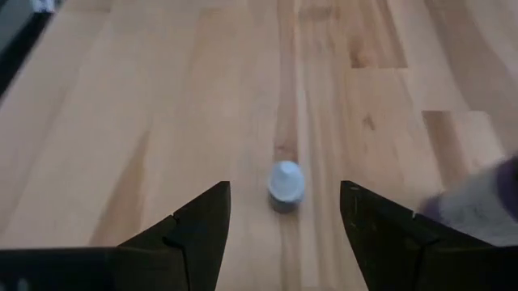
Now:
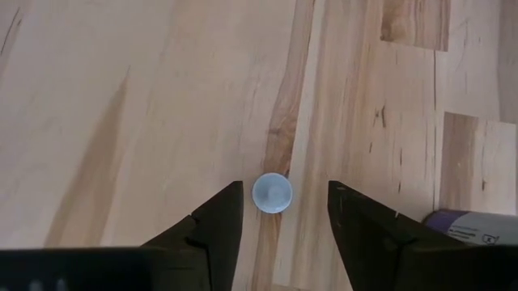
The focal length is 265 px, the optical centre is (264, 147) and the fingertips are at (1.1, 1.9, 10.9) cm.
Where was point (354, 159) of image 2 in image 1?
[354, 160]
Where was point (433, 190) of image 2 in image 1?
[433, 175]
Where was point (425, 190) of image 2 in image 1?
[425, 176]
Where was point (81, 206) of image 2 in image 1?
[112, 237]
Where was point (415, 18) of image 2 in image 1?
[375, 49]
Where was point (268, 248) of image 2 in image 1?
[292, 250]
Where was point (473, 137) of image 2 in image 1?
[452, 127]
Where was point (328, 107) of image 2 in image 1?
[321, 122]
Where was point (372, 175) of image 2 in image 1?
[373, 170]
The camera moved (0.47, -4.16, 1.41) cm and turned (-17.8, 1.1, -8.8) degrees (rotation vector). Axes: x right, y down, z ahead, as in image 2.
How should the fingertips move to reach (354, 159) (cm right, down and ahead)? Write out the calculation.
Match in image 1: (354, 160)
Lens distortion: small
Without the rotation = (354, 160) rotated by (17.8, -1.1, 8.8) degrees = (354, 90)
Shift in y = 90 - 159 = -69 px
Pixels from centre = 90 - 147 = -57 px
Depth = (focal length × move down - pixels from centre × move ahead) / shift = (265 × (-4.16) - (-57) × 1.41) / (-69) = (-1102.4 - (-80.37)) / (-69) = -1022.03 / (-69) = 14.8 cm
Right of the camera = (x - centre x) × depth / focal length = (354 - 264) × 14.8 / 265 = 5.0 cm
Down from the camera = (y - centre y) × depth / focal length = (159 - 147) × 14.8 / 265 = 0.7 cm
Offset = (right, down, depth) - fingertips = (5.0, 0.7, 14.8) - (1.1, 1.9, 10.9) = (3.9, -1.2, 3.9) cm
Between the fingers? no
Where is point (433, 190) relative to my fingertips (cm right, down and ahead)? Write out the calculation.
Match in image 1: (433, 175)
Lens distortion: small
Without the rotation = (433, 175) rotated by (17.8, -1.1, 8.8) degrees = (426, 118)
Shift in y = 118 - 190 = -72 px
Pixels from centre = 118 - 147 = -29 px
Depth = (focal length × move down - pixels from centre × move ahead) / shift = (265 × (-4.16) - (-29) × 1.41) / (-72) = (-1102.4 - (-40.89)) / (-72) = -1061.51 / (-72) = 14.7 cm
Right of the camera = (x - centre x) × depth / focal length = (433 - 264) × 14.7 / 265 = 9.4 cm
Down from the camera = (y - centre y) × depth / focal length = (190 - 147) × 14.7 / 265 = 2.4 cm
Offset = (right, down, depth) - fingertips = (9.4, 2.4, 14.7) - (1.1, 1.9, 10.9) = (8.3, 0.5, 3.8) cm
Between the fingers? no
